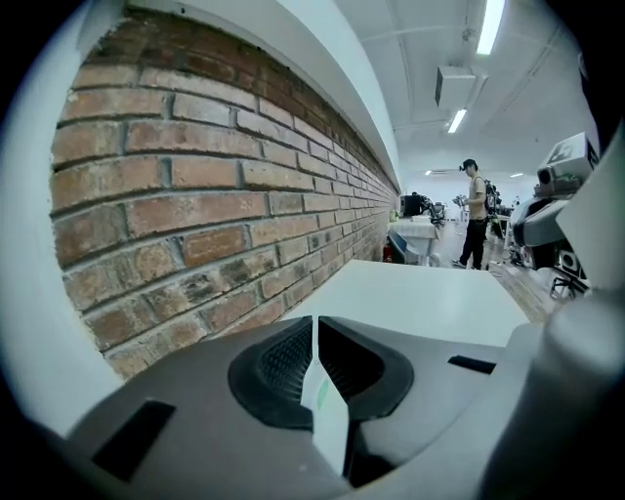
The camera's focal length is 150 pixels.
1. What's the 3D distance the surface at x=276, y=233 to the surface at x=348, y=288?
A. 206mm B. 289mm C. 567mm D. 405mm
B
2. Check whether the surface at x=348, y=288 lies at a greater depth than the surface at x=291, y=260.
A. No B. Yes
B
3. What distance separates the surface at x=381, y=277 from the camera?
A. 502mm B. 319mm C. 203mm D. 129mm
A
